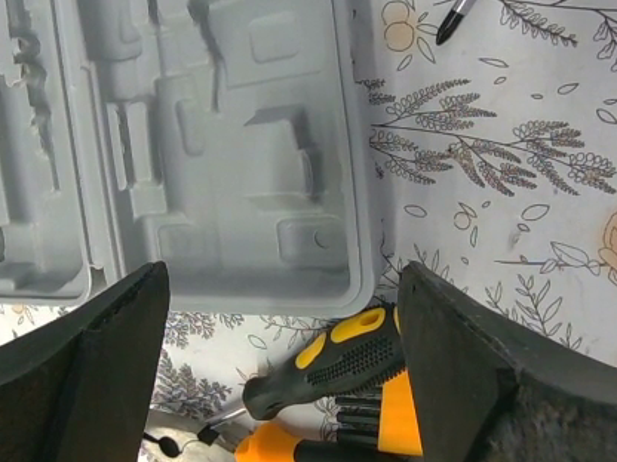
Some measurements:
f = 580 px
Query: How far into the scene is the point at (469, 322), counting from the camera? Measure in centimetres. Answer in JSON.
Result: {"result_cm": 10.1}
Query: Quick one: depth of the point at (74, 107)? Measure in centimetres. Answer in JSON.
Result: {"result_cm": 24.6}
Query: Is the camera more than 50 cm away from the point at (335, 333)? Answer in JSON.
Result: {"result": false}
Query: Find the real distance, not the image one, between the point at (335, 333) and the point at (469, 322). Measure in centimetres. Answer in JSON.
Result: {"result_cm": 11.0}
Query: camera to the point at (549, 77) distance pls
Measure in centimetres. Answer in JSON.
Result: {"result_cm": 18.2}
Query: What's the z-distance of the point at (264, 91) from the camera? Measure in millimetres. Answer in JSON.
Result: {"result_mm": 221}
